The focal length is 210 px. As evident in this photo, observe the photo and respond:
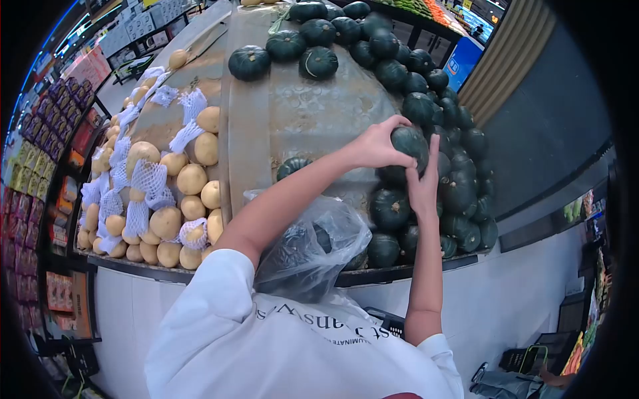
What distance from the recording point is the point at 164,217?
383 millimetres

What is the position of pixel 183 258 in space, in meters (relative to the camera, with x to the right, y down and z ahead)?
(-0.293, 0.113, 0.405)

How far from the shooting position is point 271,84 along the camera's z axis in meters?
0.433

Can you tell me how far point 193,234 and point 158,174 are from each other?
167 millimetres

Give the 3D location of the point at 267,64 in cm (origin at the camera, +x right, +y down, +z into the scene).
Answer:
(-9.9, -34.9, 39.0)

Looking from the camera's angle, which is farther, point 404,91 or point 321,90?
point 404,91

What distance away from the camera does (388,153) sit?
0.273m

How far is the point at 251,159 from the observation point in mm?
450

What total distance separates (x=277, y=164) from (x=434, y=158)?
0.331 meters

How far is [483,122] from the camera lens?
49.9 cm

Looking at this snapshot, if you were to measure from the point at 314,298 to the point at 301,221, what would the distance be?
0.162 metres

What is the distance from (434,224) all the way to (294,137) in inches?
13.91

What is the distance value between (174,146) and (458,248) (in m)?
0.774

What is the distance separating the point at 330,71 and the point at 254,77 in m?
0.179

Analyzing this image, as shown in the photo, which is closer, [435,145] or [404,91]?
[435,145]

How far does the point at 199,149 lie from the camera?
406 millimetres

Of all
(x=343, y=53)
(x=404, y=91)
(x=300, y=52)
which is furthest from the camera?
(x=404, y=91)

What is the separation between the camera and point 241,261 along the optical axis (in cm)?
24.0

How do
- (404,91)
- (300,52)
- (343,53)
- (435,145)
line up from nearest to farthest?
(435,145) → (300,52) → (343,53) → (404,91)

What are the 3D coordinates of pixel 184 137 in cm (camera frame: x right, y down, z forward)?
(-27.9, -16.5, 37.9)

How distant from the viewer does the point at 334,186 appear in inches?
19.08

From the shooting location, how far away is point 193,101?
41.0cm
